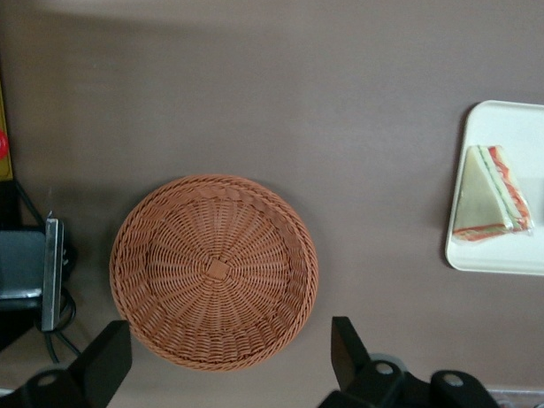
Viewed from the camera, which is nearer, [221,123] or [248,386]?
[221,123]

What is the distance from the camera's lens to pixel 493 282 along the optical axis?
556 mm

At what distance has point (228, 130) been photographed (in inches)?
19.91

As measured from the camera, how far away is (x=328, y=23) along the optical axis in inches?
19.20

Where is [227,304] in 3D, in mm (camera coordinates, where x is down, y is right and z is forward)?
(157, -69, 535)

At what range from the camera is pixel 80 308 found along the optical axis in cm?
54.3

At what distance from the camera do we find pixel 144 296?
515mm

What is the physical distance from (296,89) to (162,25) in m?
0.208

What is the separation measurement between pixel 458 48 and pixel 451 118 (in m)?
0.100

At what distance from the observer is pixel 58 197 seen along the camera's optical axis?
1.688ft

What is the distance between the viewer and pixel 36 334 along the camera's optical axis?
21.57 inches

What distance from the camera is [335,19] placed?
48.7 cm

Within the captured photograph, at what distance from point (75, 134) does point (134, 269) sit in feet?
0.701

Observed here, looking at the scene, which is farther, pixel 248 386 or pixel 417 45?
pixel 248 386

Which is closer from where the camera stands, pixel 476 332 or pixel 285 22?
pixel 285 22

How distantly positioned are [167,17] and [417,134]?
1.304ft

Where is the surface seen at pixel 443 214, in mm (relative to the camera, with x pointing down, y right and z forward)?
(17, 272, 536)

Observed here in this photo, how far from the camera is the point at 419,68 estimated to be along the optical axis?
0.500 m

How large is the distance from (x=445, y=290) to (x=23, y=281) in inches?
24.86

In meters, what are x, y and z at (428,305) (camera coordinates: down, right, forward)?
(0.169, 0.260, 0.559)

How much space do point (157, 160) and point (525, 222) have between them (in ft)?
1.671
